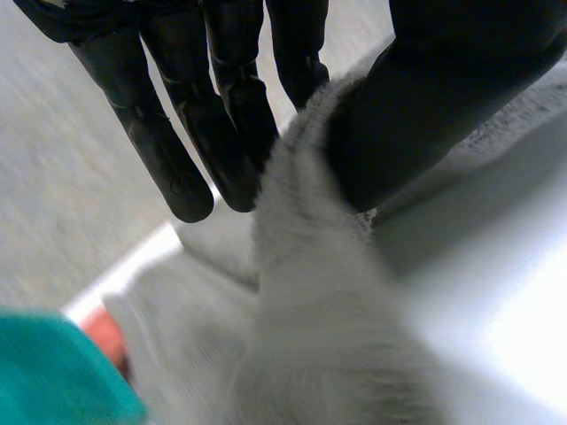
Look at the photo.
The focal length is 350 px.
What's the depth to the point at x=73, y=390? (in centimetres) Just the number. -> 16.7
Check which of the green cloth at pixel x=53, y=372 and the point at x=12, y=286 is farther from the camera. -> point at x=12, y=286
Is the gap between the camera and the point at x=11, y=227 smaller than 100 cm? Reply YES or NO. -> YES
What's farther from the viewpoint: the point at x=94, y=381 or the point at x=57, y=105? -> point at x=57, y=105
